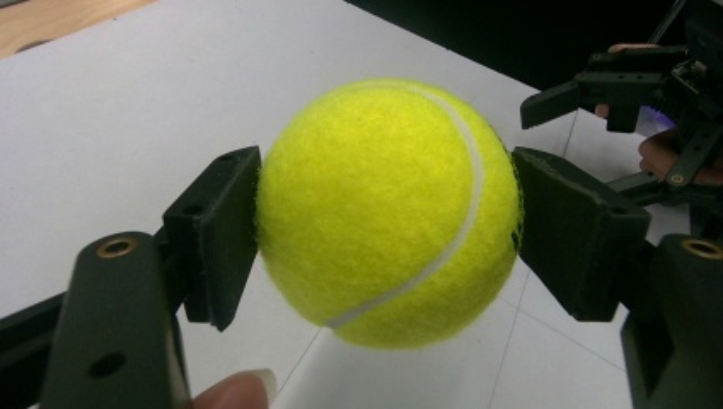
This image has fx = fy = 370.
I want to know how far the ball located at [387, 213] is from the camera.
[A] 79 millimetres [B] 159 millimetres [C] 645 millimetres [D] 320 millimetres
[A] 79 millimetres

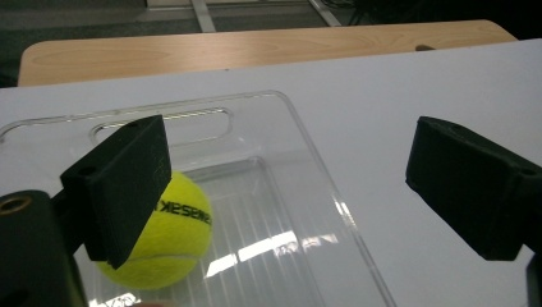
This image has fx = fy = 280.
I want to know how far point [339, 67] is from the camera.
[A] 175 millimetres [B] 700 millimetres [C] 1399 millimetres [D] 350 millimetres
[D] 350 millimetres

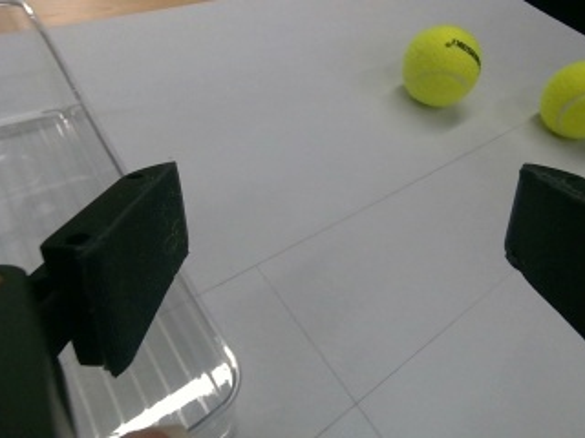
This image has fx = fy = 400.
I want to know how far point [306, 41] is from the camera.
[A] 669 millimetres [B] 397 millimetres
[B] 397 millimetres

